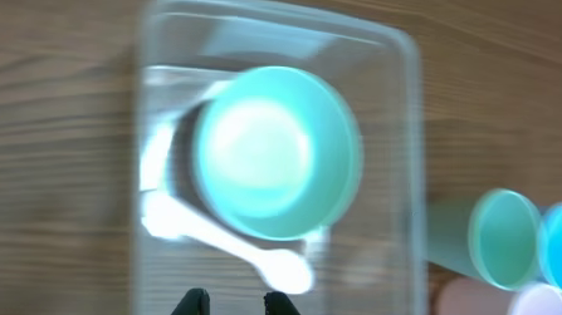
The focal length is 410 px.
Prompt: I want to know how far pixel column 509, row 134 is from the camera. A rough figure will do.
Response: 47 centimeters

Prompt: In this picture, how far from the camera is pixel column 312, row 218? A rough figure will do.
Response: 30 centimeters

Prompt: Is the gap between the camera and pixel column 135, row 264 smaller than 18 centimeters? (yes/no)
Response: No

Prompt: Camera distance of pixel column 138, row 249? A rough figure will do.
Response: 29 centimeters

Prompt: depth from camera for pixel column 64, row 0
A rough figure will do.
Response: 28 centimeters

